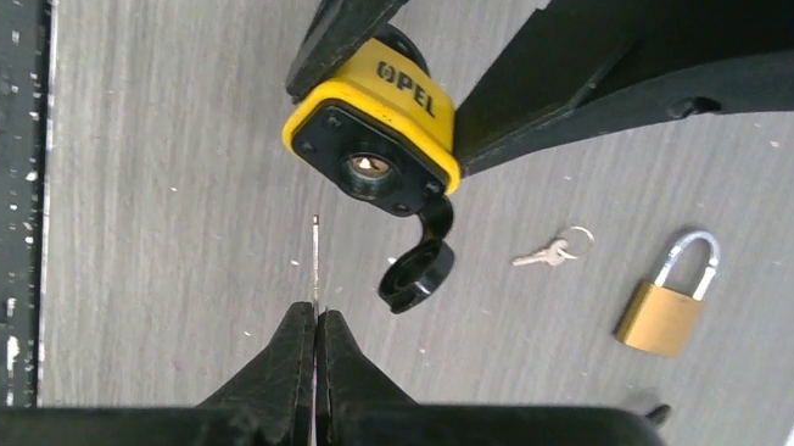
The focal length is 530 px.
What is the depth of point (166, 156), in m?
0.259
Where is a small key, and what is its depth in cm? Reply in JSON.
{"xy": [548, 255], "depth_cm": 35.8}
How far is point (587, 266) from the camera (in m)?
0.375
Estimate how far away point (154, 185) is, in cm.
26.2
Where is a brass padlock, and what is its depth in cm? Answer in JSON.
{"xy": [663, 312], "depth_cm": 39.5}
